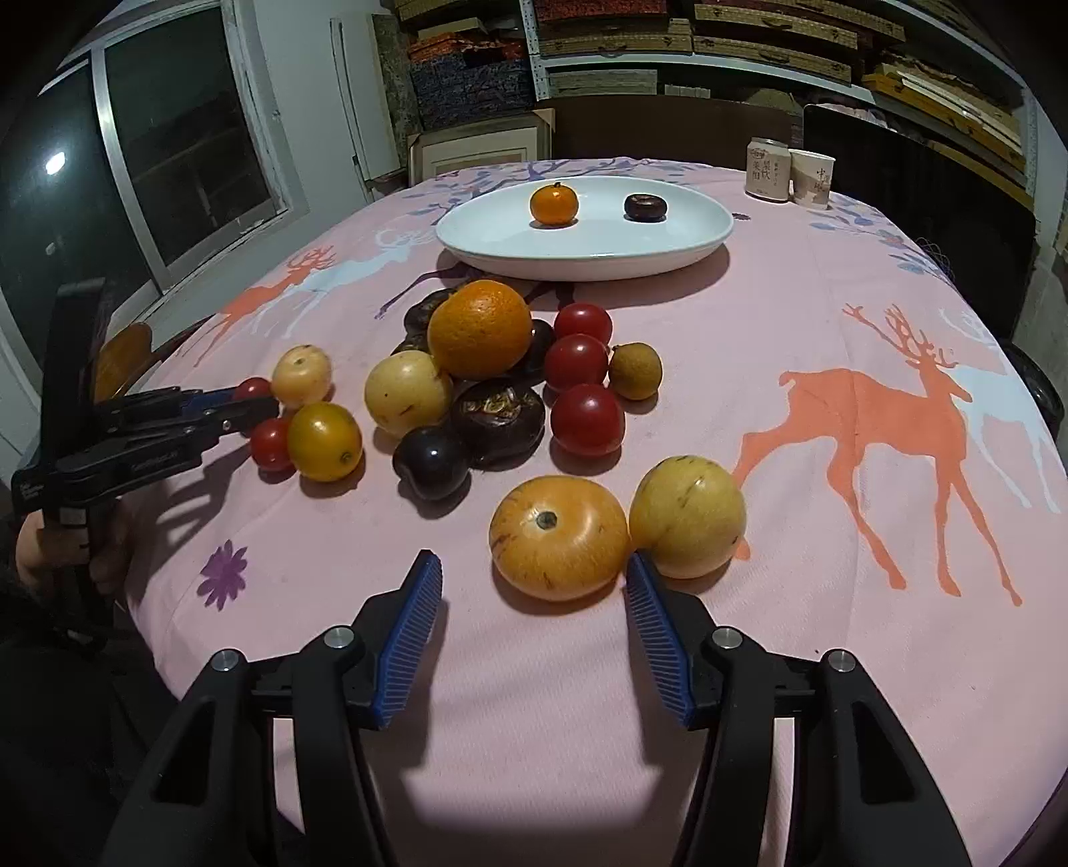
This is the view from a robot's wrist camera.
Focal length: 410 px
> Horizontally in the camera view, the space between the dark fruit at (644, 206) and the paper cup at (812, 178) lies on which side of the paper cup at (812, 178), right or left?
left
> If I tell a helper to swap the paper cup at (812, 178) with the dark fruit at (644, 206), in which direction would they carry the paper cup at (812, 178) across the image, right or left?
left
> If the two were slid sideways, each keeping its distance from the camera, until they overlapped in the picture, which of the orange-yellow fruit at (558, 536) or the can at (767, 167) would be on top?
the orange-yellow fruit
